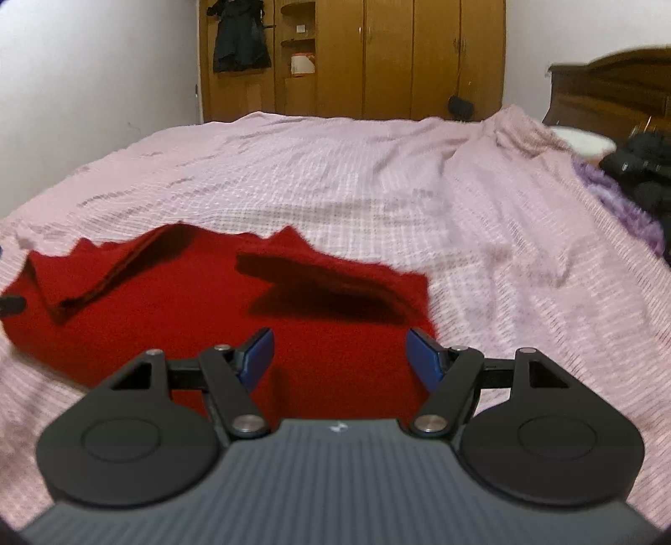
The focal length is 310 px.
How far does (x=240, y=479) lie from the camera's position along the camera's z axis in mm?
41

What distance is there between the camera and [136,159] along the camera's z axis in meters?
0.802

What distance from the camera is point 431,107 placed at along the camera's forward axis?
7.788ft

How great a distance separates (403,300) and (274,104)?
3592 millimetres

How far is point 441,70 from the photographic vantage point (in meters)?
2.179

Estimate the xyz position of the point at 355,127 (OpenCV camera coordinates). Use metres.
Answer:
(0.048, -0.496, 1.060)

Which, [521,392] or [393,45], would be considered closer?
[521,392]

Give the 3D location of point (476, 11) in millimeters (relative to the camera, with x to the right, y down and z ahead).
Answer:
(1131, -2122, 1804)

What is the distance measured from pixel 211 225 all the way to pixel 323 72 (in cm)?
258.9

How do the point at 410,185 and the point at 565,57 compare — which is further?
the point at 565,57

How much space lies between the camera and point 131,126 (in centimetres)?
224.6

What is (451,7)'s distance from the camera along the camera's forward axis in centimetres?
183.6

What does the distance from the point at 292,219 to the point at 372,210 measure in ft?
0.336

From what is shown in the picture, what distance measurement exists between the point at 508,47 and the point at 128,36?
338.0cm

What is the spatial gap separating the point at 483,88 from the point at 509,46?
1.599 ft

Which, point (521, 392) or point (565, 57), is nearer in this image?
point (521, 392)

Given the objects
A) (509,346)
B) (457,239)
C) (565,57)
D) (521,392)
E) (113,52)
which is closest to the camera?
(521,392)

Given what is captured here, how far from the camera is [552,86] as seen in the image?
1.277 meters

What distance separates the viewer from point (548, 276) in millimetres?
290

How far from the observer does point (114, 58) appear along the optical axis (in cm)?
174.8

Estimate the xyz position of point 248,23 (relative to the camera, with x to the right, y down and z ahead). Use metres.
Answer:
(-1.017, -2.618, 2.545)

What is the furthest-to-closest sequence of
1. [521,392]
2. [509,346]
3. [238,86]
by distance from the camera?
[238,86] > [509,346] > [521,392]

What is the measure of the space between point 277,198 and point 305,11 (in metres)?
3.233
